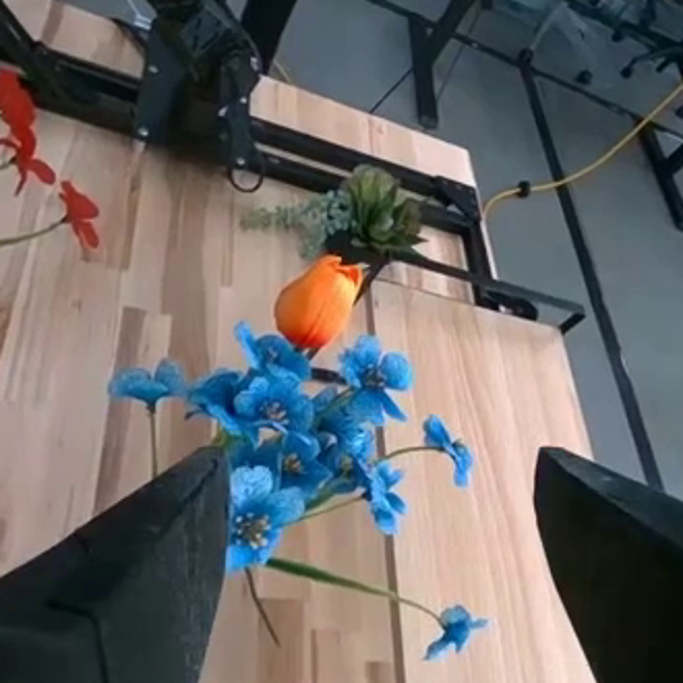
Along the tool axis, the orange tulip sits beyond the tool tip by 7.5 in.
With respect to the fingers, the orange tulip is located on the left.
